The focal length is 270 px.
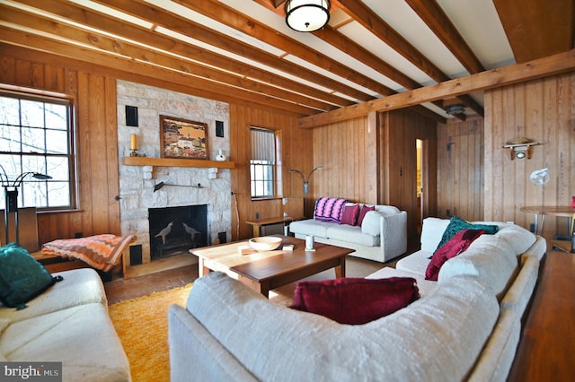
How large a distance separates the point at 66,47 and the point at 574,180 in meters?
5.95

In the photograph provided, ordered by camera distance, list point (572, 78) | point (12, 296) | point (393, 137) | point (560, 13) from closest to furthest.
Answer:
1. point (12, 296)
2. point (560, 13)
3. point (572, 78)
4. point (393, 137)

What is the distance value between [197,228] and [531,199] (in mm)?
4745

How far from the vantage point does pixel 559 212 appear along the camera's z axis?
8.64ft

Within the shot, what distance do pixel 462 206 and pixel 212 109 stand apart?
228 inches

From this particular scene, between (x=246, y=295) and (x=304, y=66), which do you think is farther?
(x=304, y=66)

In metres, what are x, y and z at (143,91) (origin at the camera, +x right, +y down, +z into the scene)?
(-1.98, -1.38, 3.66)

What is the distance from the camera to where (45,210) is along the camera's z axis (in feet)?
10.0

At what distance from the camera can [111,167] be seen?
343 cm

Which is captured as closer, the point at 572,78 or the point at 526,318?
the point at 526,318

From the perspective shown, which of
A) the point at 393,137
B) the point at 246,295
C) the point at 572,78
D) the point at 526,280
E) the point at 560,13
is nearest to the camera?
the point at 246,295

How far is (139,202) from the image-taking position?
3652 mm

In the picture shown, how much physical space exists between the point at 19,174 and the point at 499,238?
4.43m

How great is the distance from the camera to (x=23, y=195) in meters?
2.97

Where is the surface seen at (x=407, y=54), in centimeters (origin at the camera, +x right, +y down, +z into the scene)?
(130, -148, 288)

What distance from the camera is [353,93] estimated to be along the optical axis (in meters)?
4.28

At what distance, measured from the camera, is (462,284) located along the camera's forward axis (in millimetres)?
856

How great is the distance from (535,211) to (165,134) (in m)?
4.58

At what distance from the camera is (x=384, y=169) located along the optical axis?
15.6ft

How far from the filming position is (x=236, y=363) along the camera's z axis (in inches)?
26.3

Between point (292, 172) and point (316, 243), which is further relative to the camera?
point (292, 172)

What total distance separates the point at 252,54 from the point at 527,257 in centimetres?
296

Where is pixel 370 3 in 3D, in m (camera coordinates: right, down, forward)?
(0.69, -1.56, 2.21)
